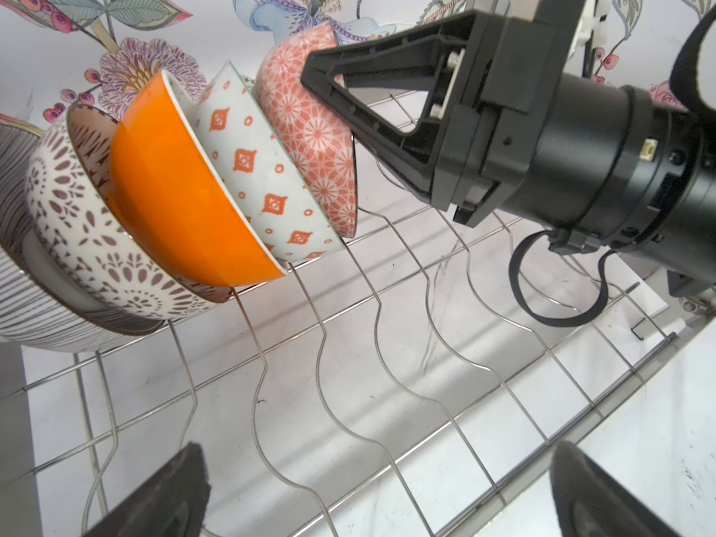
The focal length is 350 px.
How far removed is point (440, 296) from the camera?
27.3 cm

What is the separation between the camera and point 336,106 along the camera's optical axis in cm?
16.0

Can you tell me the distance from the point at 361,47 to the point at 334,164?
5.0cm

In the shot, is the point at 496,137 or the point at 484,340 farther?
the point at 484,340

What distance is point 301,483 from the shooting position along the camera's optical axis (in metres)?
0.210

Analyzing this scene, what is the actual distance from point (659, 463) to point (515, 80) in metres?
0.258

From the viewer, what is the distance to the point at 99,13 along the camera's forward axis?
27.8 cm

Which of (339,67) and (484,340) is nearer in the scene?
(339,67)

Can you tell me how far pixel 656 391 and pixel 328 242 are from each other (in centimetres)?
25.8

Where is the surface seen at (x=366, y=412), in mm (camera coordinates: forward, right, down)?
(230, 7, 88)

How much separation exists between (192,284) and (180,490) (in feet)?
0.393

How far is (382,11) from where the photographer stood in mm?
424

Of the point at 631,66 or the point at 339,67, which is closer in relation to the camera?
the point at 339,67

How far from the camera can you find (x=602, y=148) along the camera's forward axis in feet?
0.391

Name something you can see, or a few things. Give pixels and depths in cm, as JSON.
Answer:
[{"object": "bowls", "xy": [258, 177], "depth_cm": 16.7}, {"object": "orange bowl", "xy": [177, 197], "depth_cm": 15.7}, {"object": "pink-patterned bowl", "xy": [313, 139], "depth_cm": 17.2}]

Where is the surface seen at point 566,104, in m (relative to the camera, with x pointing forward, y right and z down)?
(0.121, 0.076, -0.056)

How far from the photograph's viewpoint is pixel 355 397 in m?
0.234

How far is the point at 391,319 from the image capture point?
0.261 metres
